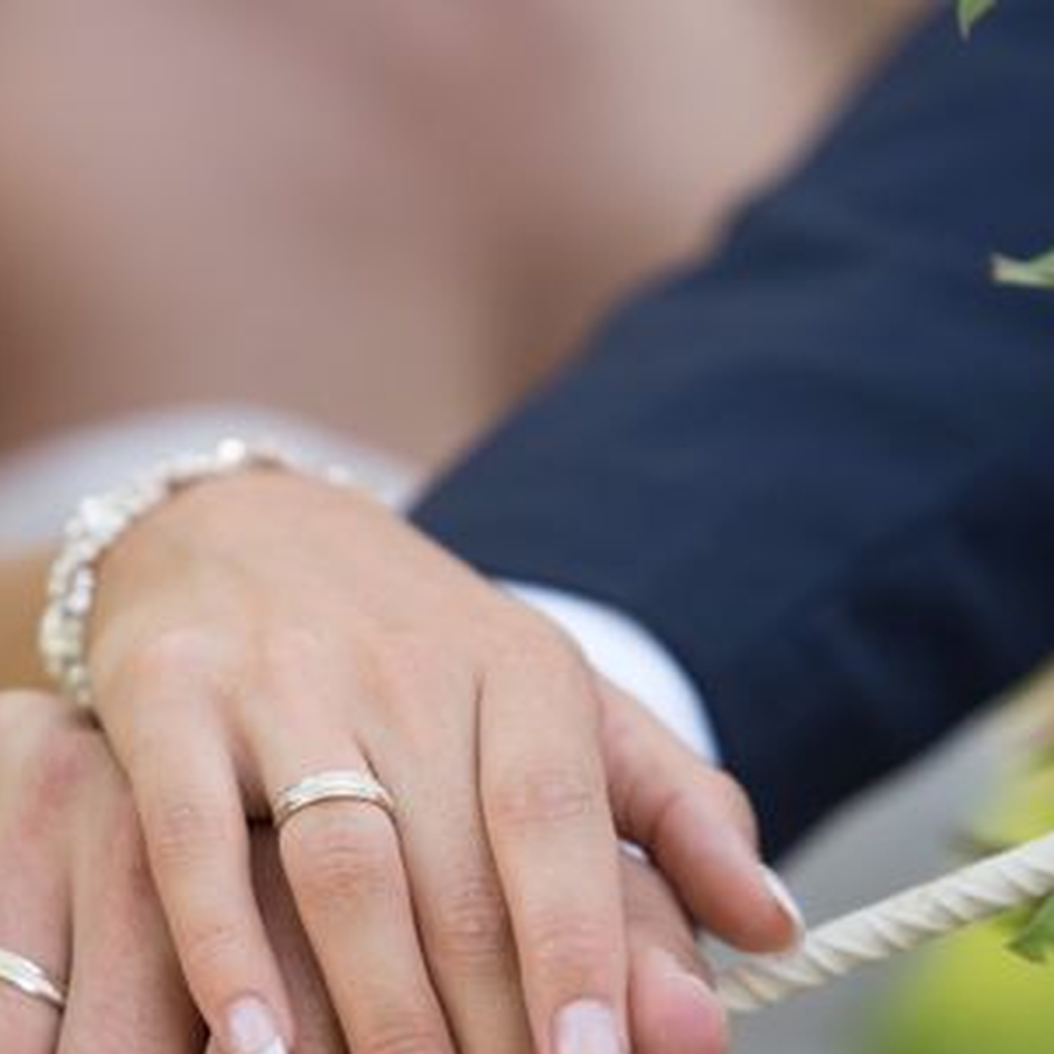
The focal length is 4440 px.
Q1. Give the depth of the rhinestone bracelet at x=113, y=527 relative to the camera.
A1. Roughly 27.8 in

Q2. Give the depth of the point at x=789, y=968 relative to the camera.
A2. Roughly 24.3 in

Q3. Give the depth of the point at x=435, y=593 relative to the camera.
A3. Roughly 25.3 in

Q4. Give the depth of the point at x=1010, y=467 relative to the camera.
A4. Roughly 32.5 in

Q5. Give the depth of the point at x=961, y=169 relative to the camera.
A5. Roughly 32.7 in

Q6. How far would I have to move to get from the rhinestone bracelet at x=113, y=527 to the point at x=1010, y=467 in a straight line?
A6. Roughly 8.0 in

